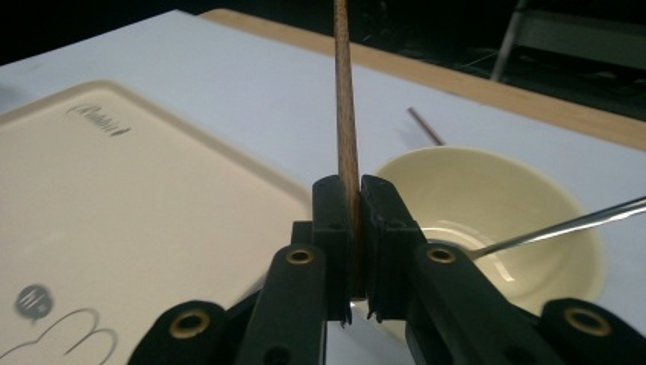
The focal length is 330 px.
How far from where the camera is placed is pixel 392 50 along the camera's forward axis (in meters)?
1.906

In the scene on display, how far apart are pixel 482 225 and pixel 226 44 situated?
46.3 centimetres

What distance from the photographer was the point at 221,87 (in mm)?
424

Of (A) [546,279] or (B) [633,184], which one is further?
(B) [633,184]

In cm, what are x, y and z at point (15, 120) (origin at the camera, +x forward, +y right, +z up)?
(37.4, -34.9, 7.0)

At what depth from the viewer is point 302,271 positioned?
0.213ft

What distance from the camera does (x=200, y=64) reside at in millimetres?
474

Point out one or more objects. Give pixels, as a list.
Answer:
- chopstick [343,99]

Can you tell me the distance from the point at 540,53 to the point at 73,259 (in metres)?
2.067

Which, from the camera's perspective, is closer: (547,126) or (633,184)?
(633,184)

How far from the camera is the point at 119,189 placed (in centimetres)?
29.3

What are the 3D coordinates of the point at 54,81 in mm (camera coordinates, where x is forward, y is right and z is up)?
(457, -373, 141)

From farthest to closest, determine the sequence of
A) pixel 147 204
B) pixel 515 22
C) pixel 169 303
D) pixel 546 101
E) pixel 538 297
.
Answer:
pixel 515 22, pixel 546 101, pixel 147 204, pixel 169 303, pixel 538 297

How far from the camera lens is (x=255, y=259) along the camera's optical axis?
0.782 feet

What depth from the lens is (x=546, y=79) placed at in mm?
1644

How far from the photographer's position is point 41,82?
0.452 m

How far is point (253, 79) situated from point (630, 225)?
408 mm

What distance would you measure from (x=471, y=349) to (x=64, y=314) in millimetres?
259
